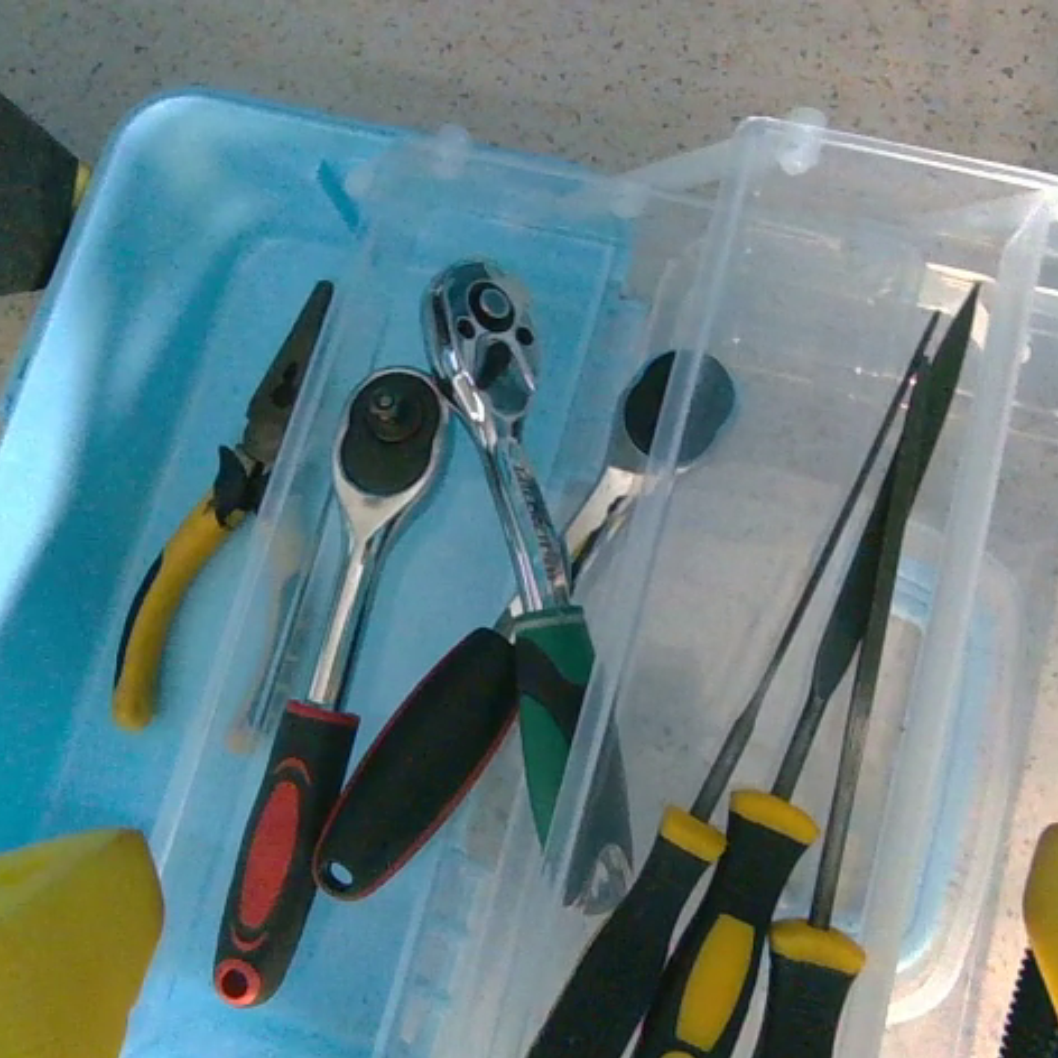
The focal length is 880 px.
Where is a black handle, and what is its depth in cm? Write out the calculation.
Pixel: (272, 884)
Edges: (241, 1005), (319, 708)
Span in pixels = √((319 − 241)² + (1005 − 708)²) = 307 px
Real span ≈ 6.6 cm
Depth = focal length × real span ÷ span in pixels = 880 × 6.6 ÷ 307 = 18.9 cm
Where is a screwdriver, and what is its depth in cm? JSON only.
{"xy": [606, 996], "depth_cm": 15.4}
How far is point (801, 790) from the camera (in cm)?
16.9
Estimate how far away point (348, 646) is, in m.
0.21
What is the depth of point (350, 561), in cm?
21.0
